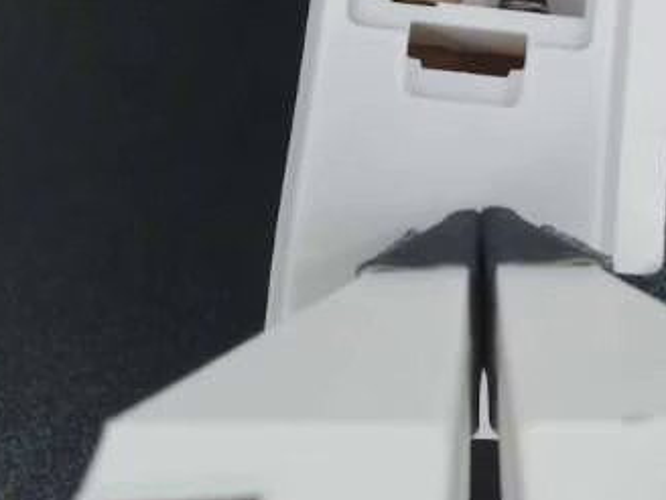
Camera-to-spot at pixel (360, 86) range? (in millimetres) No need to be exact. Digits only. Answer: 175
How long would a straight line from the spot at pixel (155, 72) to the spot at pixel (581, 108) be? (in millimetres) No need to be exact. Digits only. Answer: 69
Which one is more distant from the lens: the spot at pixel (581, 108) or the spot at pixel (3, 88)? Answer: spot at pixel (3, 88)
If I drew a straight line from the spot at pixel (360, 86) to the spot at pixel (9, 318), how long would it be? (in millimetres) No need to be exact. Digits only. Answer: 70
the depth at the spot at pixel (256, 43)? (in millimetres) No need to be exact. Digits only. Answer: 204
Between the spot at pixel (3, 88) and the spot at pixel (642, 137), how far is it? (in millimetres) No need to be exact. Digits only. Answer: 99
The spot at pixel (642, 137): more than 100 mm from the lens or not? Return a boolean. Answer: True
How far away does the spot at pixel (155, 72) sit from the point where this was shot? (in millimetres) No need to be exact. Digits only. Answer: 206
